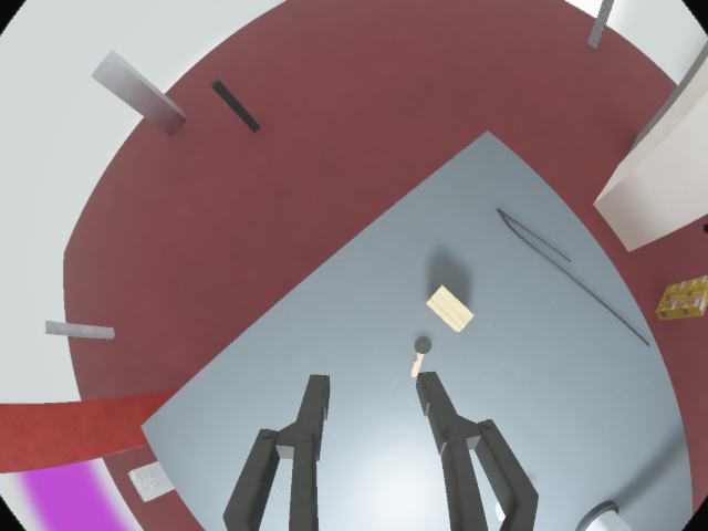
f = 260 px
Between the surface at (x=528, y=434) and the surface at (x=219, y=202), the one closer to the camera is the surface at (x=528, y=434).
As the crow flies, the block near (x=449, y=309) to the key near (x=420, y=351) is 69 mm.
The surface at (x=289, y=374) is farther from the camera than the block near (x=449, y=309) by 69 mm.
